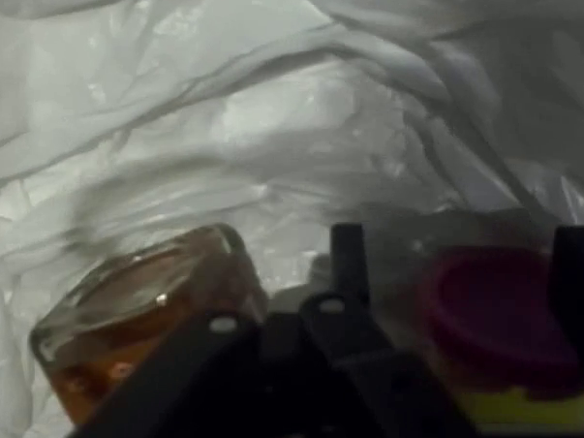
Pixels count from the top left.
I'd like the distance from the camera to the purple lid at 498,313. I need it in millimeters. Reply in plain English. The z-distance from the camera to the purple lid at 498,313 is 166mm.
the depth at pixel 567,116 in millimeters? Reply in plain English. The estimated depth of pixel 567,116 from the camera is 165mm.
i need the depth for pixel 319,282
I need it in millimeters. Reply in plain English. The camera is separated from pixel 319,282 by 204mm.
Say which is nearer to the lens: pixel 146,265 or pixel 523,408. Reply in plain English. Comparing pixel 146,265 with pixel 523,408, the nearer to the camera is pixel 523,408.
The purple lid at 498,313 from pixel 523,408, distance in millimeters? Reply in plain English. From the purple lid at 498,313 to pixel 523,408 it is 22mm.
Where along the depth axis is pixel 332,36, counting from the camera in millimeters? Reply in plain English. The distance from the camera to pixel 332,36 is 176mm.
How far does the camera sit from pixel 320,53 in millimeters? Reply in plain English. The estimated depth of pixel 320,53 from the camera is 181mm.
Kindly provide the distance between pixel 319,282 and pixel 154,317. I need it in millimeters. Reply in plain English. The vector from pixel 319,282 to pixel 154,317 has a length of 56mm.
